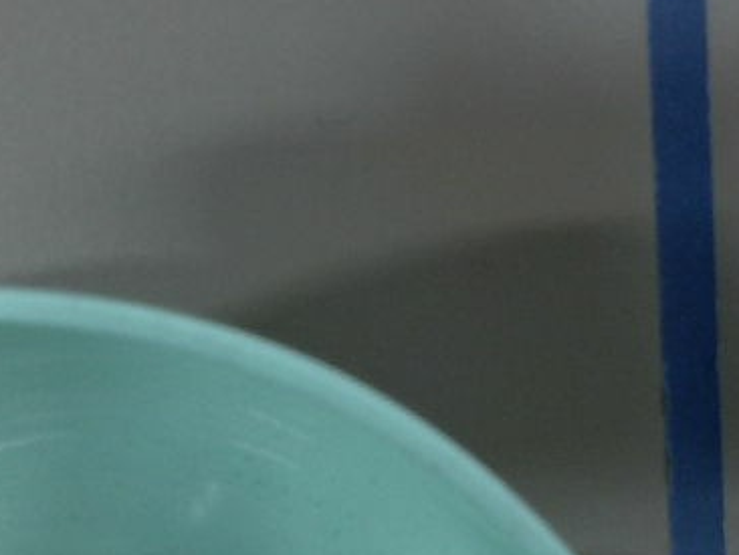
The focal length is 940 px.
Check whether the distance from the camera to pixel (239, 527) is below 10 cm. no
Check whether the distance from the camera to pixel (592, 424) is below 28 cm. yes
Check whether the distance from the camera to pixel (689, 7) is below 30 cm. yes
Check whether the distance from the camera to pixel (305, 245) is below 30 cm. yes
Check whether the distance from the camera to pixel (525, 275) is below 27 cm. yes
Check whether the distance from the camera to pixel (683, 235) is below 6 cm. no
